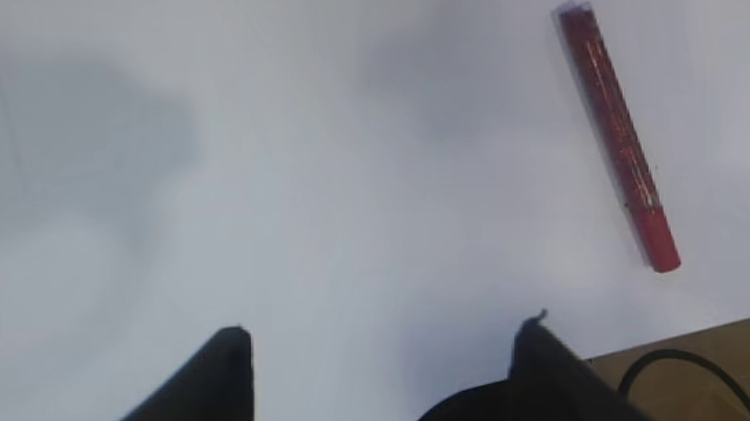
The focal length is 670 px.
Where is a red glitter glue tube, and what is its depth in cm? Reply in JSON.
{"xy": [579, 23], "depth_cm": 30.9}
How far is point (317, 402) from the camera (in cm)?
28.6
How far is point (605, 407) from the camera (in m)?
0.089
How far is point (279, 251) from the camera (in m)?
0.280
